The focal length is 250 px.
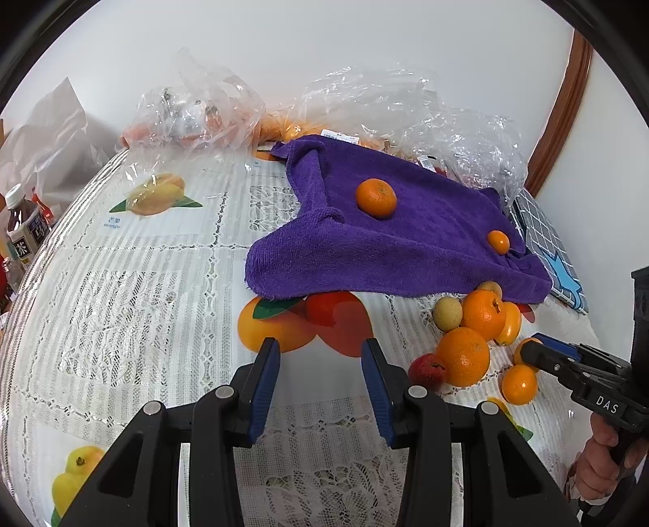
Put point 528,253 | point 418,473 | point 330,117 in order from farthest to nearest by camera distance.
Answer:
point 330,117
point 528,253
point 418,473

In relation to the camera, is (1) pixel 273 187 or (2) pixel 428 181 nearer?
(1) pixel 273 187

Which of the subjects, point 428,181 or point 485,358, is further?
point 428,181

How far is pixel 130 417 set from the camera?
8.0cm

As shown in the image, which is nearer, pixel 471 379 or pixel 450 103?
pixel 471 379

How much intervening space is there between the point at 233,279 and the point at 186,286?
0.031m

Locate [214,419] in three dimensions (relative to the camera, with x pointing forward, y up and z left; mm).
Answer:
(63, -42, 32)

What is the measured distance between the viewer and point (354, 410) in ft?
0.385

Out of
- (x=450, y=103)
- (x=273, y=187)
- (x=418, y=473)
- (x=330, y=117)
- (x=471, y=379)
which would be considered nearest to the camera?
(x=418, y=473)

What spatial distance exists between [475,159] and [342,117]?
26.4 centimetres

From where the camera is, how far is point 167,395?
0.095 m

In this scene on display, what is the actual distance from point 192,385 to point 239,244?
105mm

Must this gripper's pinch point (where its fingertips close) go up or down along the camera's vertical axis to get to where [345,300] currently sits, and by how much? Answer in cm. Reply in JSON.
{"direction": "up", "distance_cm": 2.2}

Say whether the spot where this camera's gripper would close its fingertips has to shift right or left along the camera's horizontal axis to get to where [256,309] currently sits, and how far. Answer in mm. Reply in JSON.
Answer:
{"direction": "left", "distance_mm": 37}

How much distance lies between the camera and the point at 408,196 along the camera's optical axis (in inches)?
12.05

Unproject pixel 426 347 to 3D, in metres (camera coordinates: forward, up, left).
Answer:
(0.158, -0.046, -0.074)

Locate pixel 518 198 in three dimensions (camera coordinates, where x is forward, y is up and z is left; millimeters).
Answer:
(365, 167, -399)

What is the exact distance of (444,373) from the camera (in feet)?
0.405

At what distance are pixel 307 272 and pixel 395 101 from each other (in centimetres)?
39.5

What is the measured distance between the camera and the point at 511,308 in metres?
0.172

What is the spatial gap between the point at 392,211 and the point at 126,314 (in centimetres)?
23.7

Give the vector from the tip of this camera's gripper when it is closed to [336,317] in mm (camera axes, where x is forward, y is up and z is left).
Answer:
(23, 12, -10)

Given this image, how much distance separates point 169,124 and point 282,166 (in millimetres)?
149

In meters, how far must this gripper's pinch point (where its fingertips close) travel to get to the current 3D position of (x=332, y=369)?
0.015

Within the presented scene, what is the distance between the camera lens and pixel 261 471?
0.086 meters

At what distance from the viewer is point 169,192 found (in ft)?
0.624

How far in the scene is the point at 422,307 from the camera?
182 mm
